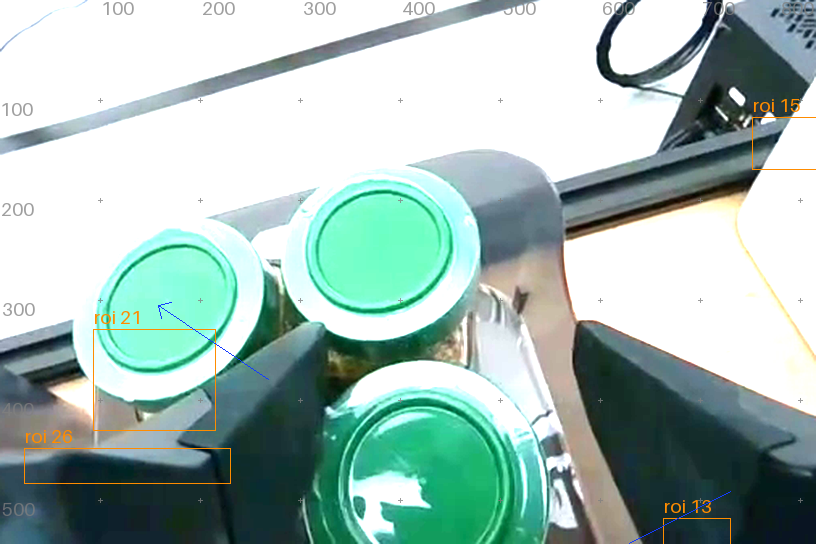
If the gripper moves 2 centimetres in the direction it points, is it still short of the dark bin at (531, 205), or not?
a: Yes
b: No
a
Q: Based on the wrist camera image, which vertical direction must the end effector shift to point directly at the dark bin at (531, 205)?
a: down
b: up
b
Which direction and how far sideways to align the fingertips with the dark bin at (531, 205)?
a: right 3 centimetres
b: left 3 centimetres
a
